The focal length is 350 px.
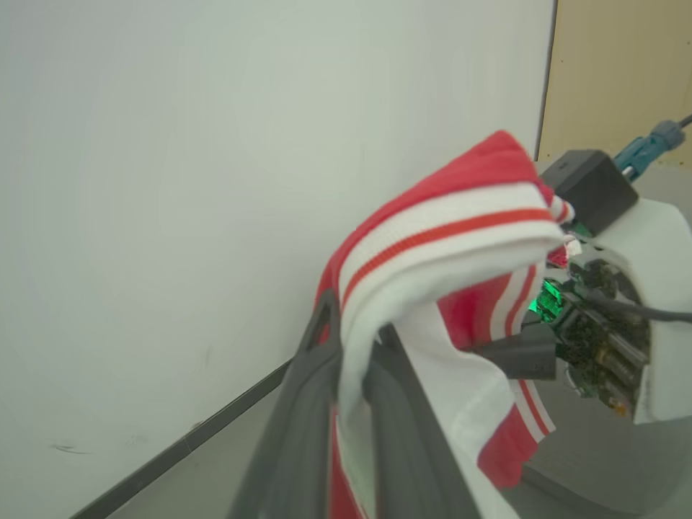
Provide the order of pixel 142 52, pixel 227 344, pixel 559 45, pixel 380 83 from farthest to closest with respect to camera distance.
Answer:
pixel 559 45, pixel 380 83, pixel 227 344, pixel 142 52

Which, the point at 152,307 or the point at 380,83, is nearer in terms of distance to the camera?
the point at 152,307

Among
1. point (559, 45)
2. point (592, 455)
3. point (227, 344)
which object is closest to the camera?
point (592, 455)

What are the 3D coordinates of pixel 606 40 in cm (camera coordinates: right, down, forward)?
(100.0, -84.1, 125.9)

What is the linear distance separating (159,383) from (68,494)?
0.688 ft

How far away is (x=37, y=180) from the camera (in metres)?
0.435

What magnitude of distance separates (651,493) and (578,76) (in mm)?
1532

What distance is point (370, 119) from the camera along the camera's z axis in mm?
824

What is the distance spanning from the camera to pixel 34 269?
1.498 feet

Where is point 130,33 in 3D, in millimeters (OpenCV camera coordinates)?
(-290, -304, 459)

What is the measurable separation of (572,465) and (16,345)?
2.419 feet

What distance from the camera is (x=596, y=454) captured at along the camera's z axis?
1.329 ft

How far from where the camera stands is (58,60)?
414 mm

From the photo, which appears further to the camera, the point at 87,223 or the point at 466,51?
the point at 466,51

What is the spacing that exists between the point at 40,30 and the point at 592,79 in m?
1.709

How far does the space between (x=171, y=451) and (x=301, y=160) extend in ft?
2.013

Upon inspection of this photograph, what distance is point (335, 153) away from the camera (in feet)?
2.548

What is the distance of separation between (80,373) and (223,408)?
0.946 ft

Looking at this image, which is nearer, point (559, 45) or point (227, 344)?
point (227, 344)

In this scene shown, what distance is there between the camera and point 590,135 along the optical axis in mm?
1426

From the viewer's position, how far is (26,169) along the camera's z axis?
0.423 metres

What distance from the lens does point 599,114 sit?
1375 mm

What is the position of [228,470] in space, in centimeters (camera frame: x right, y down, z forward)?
(-21.7, 39.1, 66.1)
